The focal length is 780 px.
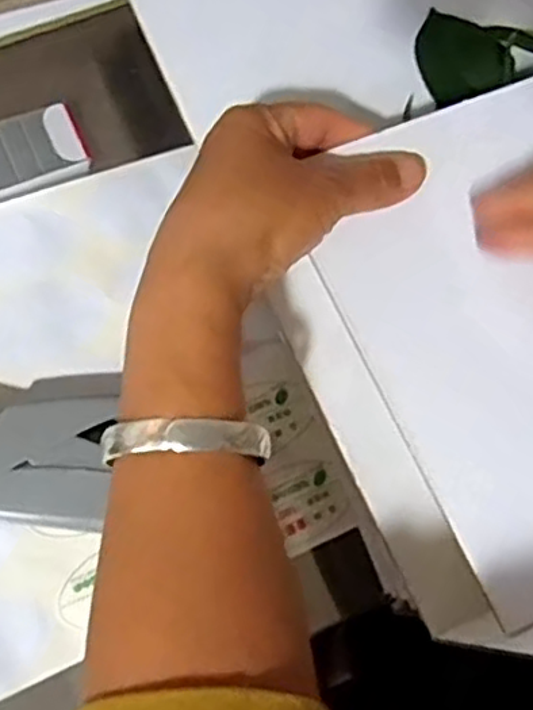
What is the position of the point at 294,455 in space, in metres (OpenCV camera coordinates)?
(0.012, 0.049, 0.396)

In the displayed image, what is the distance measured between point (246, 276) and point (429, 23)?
0.791 ft

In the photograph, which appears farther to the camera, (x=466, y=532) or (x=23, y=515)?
(x=23, y=515)

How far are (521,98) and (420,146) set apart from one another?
0.05 meters

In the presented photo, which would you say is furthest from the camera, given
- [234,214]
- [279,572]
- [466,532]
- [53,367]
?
[53,367]

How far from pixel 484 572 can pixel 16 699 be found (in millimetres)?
201

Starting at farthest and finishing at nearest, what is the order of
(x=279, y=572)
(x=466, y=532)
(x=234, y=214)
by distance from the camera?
(x=466, y=532) > (x=234, y=214) > (x=279, y=572)

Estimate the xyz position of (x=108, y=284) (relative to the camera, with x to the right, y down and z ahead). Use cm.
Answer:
(-8.2, -3.7, 39.7)

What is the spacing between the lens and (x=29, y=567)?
1.153 ft

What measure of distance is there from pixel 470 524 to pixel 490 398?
0.165 feet

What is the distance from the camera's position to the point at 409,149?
1.125 ft

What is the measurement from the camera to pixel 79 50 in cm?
47.9

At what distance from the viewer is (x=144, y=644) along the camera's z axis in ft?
0.70

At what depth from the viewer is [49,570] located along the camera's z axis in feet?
1.16

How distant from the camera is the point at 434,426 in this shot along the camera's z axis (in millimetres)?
311

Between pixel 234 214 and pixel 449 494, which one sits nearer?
pixel 234 214

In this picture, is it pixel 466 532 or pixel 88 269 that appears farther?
pixel 88 269

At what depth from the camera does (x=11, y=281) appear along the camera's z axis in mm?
386

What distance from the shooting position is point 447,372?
0.32 meters

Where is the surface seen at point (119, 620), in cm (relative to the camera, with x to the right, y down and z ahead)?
(-4.2, 7.4, 22.0)

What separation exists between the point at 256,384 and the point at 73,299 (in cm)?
10.3

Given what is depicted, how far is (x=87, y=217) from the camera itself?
0.40 metres

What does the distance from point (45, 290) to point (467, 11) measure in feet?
0.90
